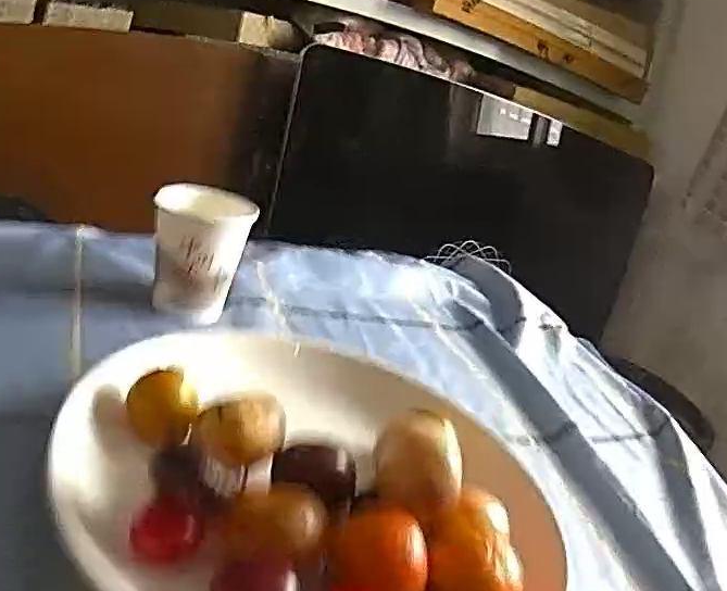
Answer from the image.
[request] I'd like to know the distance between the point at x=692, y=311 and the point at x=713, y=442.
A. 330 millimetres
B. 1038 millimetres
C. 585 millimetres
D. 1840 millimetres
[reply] A
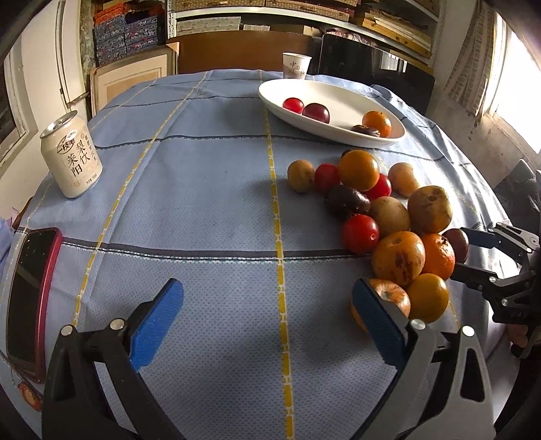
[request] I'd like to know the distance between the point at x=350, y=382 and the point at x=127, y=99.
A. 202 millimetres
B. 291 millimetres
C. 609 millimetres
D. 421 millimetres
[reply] C
